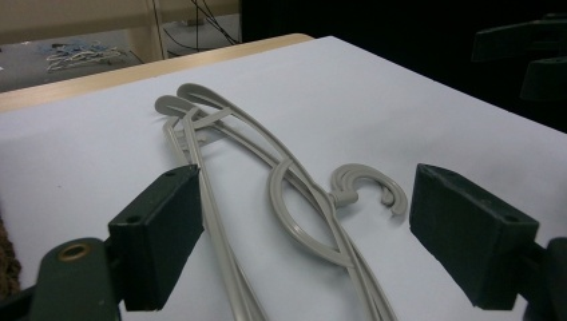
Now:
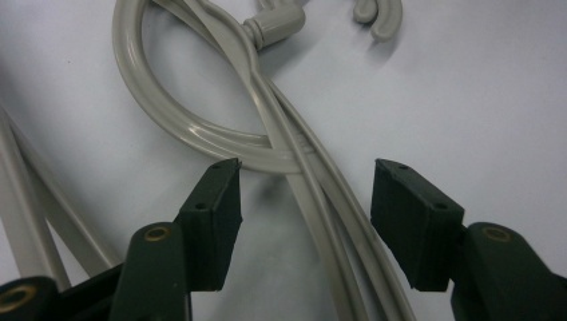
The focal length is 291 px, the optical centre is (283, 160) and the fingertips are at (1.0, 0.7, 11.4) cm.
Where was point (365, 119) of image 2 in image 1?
[386, 254]
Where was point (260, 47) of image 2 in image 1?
[336, 206]
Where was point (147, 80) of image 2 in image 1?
[281, 204]
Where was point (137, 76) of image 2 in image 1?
[278, 201]
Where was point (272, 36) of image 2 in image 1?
[341, 203]
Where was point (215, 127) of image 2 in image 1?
[308, 234]
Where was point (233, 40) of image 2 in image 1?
[323, 200]
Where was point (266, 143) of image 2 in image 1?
[337, 250]
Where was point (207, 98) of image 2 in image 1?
[303, 226]
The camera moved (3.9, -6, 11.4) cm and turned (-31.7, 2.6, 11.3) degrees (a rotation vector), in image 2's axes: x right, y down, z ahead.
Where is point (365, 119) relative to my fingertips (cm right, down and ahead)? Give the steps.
Match in image 1: (386, 254)
Lens distortion: small
Corrected for the turn = (386, 254) rotated by (31.7, -2.6, -11.3) degrees = (371, 69)
Shift in y = 69 - 119 = -50 px
Pixels from centre = 69 - 160 = -91 px
Depth = (focal length * move down - pixels from centre * move ahead) / shift = (291 * (-6) - (-91) * 11.4) / (-50) = (-1746 - (-1037.4)) / (-50) = -708.6 / (-50) = 14.2 cm
Right of the camera = (x - centre x) * depth / focal length = (365 - 283) * 14.2 / 291 = 4.0 cm
Down from the camera = (y - centre y) * depth / focal length = (119 - 160) * 14.2 / 291 = -2.0 cm
From the fingertips = (right, down, depth) - fingertips = (4.0, -2.0, 14.2) - (1.0, 0.7, 11.4) = (3.0, -2.7, 2.8) cm
Would closing now pinch that exact spot? no
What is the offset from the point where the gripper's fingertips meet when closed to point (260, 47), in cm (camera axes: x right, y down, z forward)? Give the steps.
Match in image 1: (336, 206)
Lens distortion: small
Corrected for the turn = (336, 206) rotated by (31.7, -2.6, -11.3) degrees = (317, 28)
Shift in x = 317 - 260 = 57 px
Pixels from centre = 317 - 283 = 34 px
Depth = (focal length * move right - pixels from centre * move ahead) / shift = (291 * 3.9 - 34 * 11.4) / 57 = (1134.9 - 387.6) / 57 = 747.3 / 57 = 13.1 cm
Right of the camera = (x - centre x) * depth / focal length = (260 - 283) * 13.1 / 291 = -1.0 cm
Down from the camera = (y - centre y) * depth / focal length = (47 - 160) * 13.1 / 291 = -5.1 cm
From the fingertips = (right, down, depth) - fingertips = (-1.0, -5.1, 13.1) - (1.0, 0.7, 11.4) = (-2.0, -5.8, 1.7) cm
Would closing now pinch that exact spot? no
